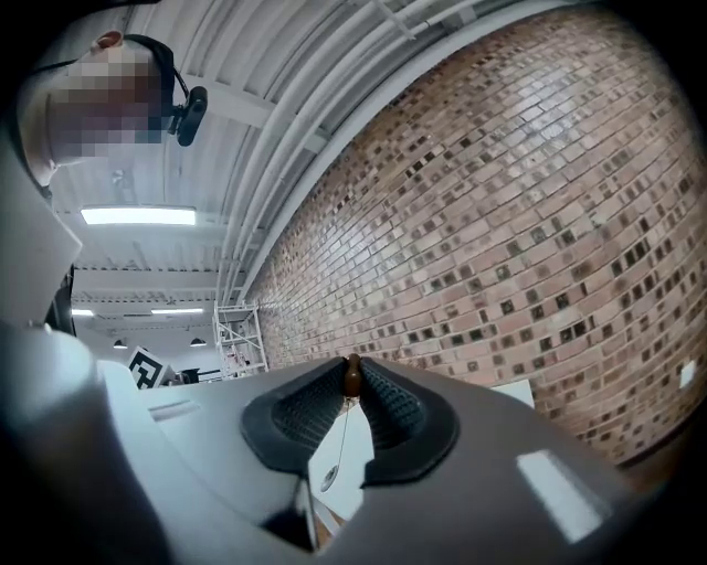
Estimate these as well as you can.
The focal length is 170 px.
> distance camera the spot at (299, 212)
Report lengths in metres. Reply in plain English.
I'd estimate 1.45 m.
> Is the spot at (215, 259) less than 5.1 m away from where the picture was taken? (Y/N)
Y
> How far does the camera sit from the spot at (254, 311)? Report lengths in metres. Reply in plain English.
About 2.32 m.
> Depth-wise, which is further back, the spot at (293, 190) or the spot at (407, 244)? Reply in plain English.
The spot at (293, 190) is further away.
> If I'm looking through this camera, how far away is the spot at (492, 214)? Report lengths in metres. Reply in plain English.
Roughly 0.50 m.
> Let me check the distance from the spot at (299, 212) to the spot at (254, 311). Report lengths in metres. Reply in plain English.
approx 1.76 m
